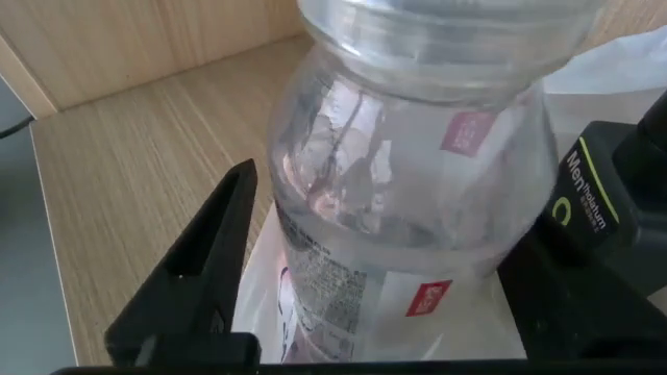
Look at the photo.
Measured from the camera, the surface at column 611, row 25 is 261 millimetres away.
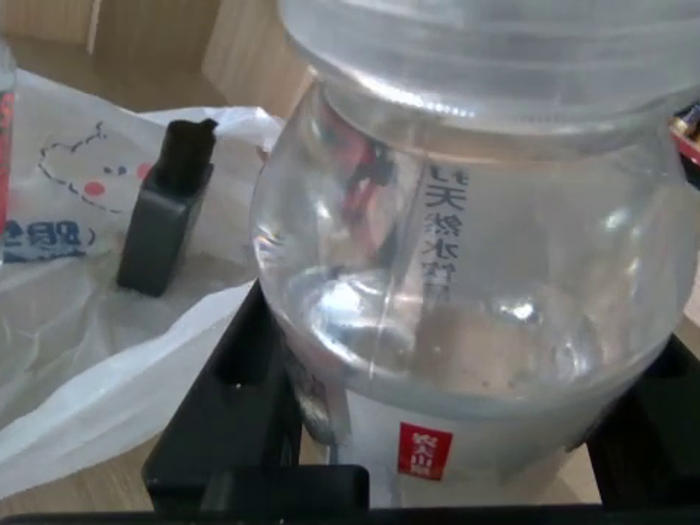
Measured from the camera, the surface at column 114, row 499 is 253 millimetres away.
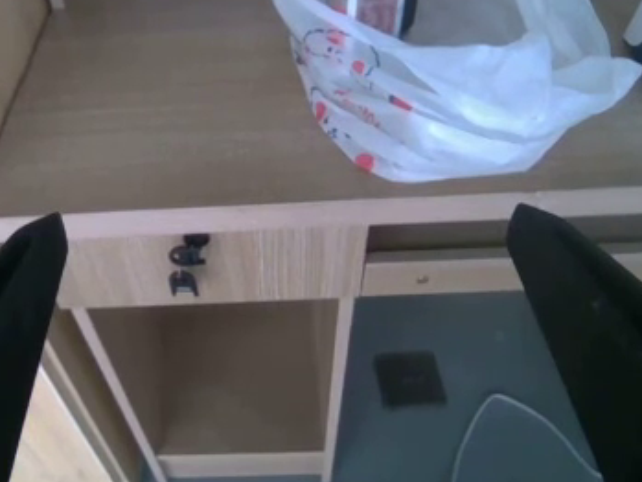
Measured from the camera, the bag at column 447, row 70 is 394 millimetres away.
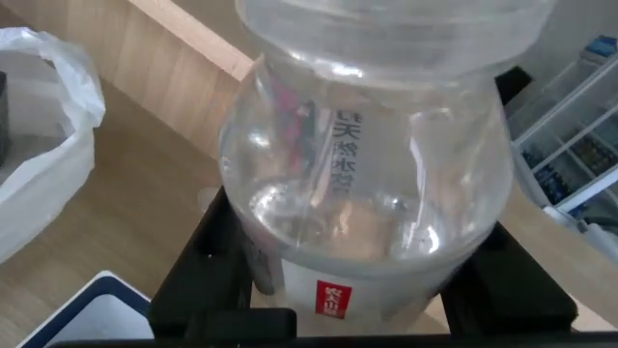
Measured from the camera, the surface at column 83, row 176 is 334 millimetres away.
